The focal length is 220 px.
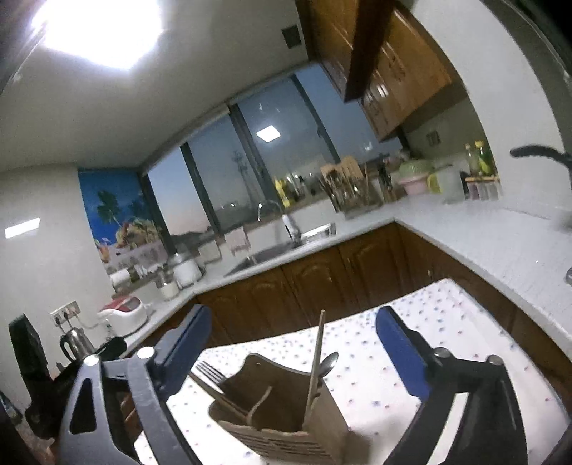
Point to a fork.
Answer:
[209, 370]

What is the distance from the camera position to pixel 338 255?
123.4cm

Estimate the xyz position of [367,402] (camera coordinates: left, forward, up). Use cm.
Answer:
(-12.3, 27.1, -25.0)

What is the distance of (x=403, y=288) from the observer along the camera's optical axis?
47.44 inches

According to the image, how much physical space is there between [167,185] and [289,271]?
5.891ft

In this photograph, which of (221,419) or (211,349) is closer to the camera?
(221,419)

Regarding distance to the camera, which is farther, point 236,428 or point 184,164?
point 184,164

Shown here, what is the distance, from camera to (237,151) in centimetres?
193.0

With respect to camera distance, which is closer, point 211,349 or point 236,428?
point 236,428

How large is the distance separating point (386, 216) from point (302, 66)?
5.289 ft

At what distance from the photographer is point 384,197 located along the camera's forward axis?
1.509 meters

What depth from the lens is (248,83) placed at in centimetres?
160.9

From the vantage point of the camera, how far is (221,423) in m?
0.207

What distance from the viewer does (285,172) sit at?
1893 mm

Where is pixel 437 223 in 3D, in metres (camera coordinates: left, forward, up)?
(-0.555, 0.700, 0.084)

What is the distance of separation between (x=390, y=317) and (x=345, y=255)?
116.4cm

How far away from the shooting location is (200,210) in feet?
6.962

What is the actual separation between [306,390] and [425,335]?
0.273 m
